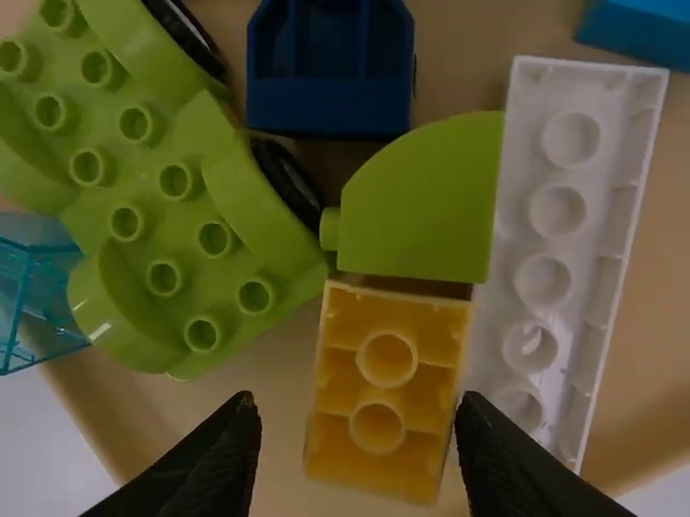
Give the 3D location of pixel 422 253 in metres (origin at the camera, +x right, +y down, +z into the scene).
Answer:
(0.013, -0.002, 0.079)

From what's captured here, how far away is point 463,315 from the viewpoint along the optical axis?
0.079 meters

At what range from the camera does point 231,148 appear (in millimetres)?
88

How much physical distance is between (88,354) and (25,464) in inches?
2.02

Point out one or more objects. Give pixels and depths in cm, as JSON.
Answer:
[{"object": "white plate", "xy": [562, 260], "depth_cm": 9.8}, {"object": "yellow block", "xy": [388, 393], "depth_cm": 8.1}]

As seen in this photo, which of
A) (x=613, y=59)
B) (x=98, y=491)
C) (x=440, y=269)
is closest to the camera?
(x=440, y=269)

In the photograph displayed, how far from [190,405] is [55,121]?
86mm

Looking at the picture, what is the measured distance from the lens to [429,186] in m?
0.079

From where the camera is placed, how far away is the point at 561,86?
3.76 inches

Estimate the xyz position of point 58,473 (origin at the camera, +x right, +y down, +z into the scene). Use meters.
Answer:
(-0.102, 0.073, 0.144)

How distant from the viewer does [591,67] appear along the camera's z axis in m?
0.092

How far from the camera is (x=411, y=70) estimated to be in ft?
0.269

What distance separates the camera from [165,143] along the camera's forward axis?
93mm

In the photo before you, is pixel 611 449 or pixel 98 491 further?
pixel 98 491

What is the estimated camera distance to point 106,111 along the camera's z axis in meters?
0.094

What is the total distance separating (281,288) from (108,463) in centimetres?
8.9

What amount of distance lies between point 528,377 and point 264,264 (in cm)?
7.0
